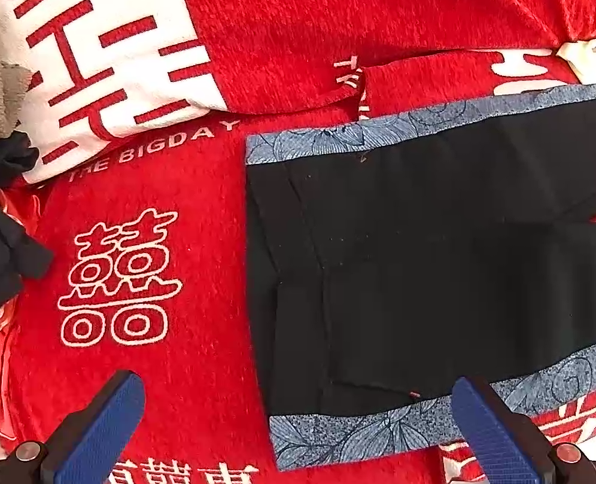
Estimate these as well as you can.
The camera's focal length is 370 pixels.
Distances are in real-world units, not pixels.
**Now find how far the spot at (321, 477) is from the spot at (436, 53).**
Approx. 549 mm.

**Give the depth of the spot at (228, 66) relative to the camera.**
Approx. 437 mm.

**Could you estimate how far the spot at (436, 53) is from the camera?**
Approx. 450 mm.

